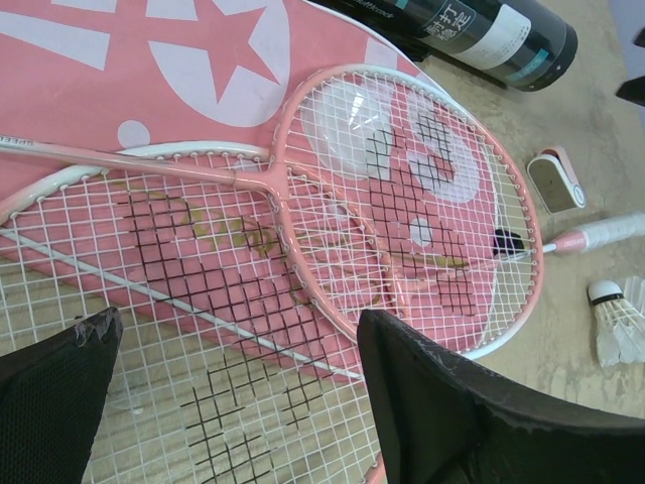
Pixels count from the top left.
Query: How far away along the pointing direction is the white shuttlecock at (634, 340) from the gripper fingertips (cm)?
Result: About 12.8 centimetres.
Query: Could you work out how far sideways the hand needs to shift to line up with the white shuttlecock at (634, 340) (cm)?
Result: Right: 35.5 centimetres.
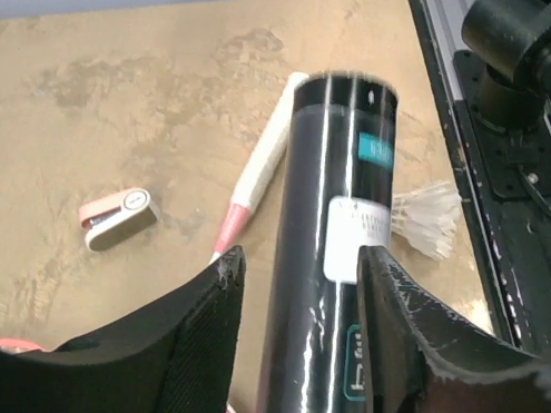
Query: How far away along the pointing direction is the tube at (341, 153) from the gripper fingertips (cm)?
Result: About 4.5 centimetres.
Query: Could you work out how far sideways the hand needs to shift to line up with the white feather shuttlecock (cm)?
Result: Right: 8.8 centimetres.
